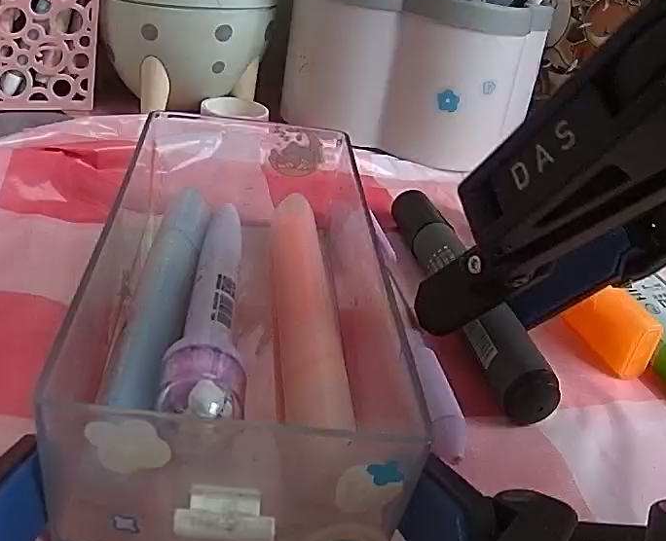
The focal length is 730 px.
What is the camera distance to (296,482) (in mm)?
127

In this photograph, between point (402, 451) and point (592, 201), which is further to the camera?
point (592, 201)

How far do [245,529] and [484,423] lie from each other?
9.2 centimetres

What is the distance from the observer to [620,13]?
385 mm

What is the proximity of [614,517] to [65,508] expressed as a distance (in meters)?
0.139

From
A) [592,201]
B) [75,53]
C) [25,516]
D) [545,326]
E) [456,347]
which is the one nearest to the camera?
[25,516]

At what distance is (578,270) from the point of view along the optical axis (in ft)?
0.702

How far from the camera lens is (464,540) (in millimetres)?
100

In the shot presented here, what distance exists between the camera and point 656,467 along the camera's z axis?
198 mm

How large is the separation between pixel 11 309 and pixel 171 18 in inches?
7.17

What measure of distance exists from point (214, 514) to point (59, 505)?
3.0 centimetres

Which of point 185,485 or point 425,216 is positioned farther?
point 425,216

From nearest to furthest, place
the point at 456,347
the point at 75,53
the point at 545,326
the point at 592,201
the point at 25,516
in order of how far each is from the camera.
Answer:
the point at 25,516, the point at 592,201, the point at 456,347, the point at 545,326, the point at 75,53

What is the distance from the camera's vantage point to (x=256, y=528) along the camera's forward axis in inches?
5.24

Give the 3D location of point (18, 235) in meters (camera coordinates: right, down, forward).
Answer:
(-0.108, -0.012, 0.235)

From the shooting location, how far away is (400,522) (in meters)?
0.137

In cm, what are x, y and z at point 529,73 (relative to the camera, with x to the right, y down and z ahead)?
(10.8, -10.6, 37.5)

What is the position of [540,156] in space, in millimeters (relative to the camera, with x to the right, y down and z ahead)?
(42, -23, 142)

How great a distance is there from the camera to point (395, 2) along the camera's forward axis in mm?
324

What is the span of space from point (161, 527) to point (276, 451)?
0.031m

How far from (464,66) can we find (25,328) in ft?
0.759

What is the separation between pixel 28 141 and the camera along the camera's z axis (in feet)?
0.881
